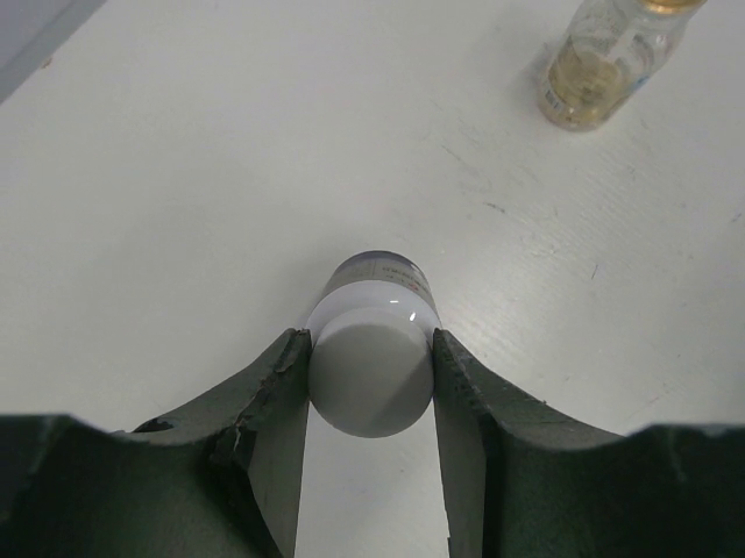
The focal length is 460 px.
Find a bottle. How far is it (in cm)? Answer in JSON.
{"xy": [619, 41], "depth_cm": 20.7}
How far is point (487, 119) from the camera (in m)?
0.28
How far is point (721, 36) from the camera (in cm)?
28.2
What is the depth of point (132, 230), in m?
0.28
